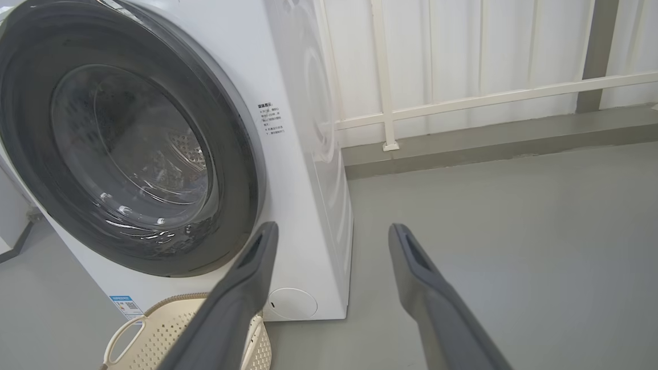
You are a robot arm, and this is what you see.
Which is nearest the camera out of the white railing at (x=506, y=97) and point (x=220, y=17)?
point (x=220, y=17)
